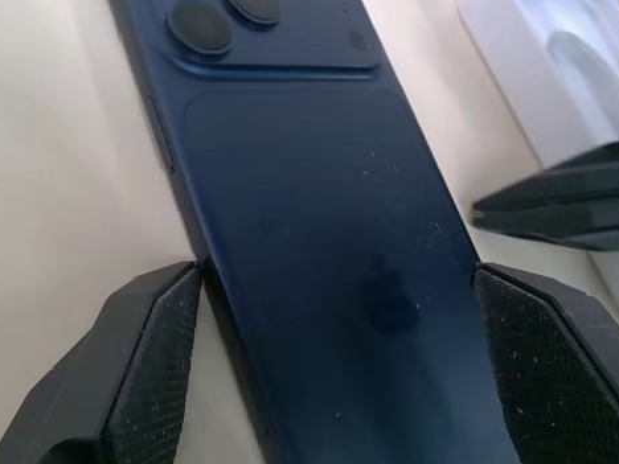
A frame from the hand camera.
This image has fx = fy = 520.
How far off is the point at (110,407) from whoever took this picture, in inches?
2.4
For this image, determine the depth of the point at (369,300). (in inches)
4.5
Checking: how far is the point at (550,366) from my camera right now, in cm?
7.5
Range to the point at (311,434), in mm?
95
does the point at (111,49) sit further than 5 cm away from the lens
yes
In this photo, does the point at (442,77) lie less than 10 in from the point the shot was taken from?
yes
